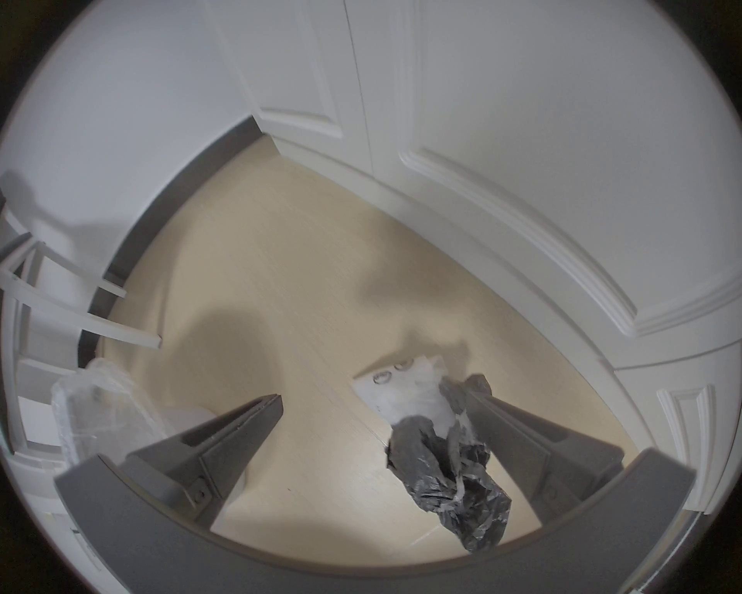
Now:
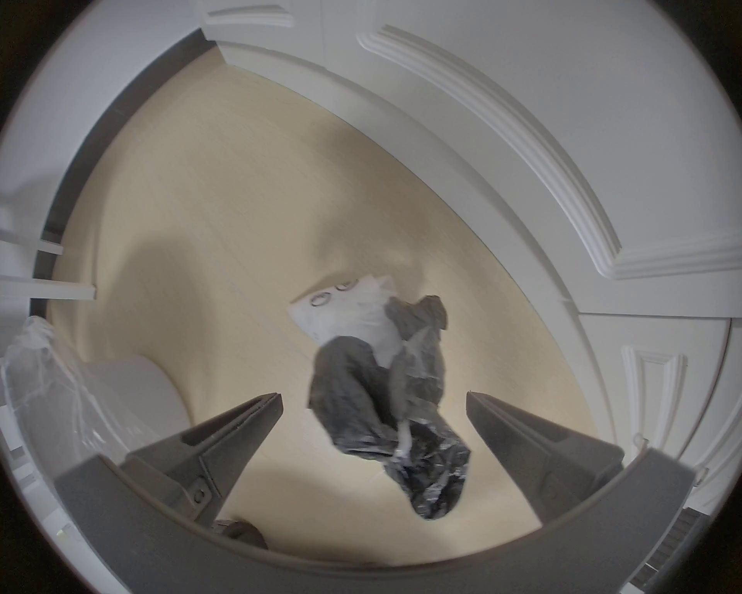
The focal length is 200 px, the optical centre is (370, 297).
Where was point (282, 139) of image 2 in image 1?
[340, 234]
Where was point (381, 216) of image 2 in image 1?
[429, 301]
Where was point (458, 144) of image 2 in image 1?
[490, 241]
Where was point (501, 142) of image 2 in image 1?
[526, 240]
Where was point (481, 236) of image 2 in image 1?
[519, 309]
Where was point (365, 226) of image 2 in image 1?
[416, 311]
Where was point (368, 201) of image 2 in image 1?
[417, 289]
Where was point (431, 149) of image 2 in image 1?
[468, 243]
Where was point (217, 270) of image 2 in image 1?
[288, 346]
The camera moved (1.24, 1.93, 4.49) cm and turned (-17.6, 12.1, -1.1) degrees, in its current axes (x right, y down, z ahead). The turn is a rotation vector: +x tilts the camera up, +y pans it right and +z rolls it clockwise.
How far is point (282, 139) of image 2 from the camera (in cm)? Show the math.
Match in image 1: (340, 234)
Lens distortion: too large to triangulate
Estimated depth ≈ 22.7 cm
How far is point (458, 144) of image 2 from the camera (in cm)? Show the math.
Match in image 1: (490, 241)
Lens distortion: too large to triangulate
Estimated depth ≈ 14.4 cm
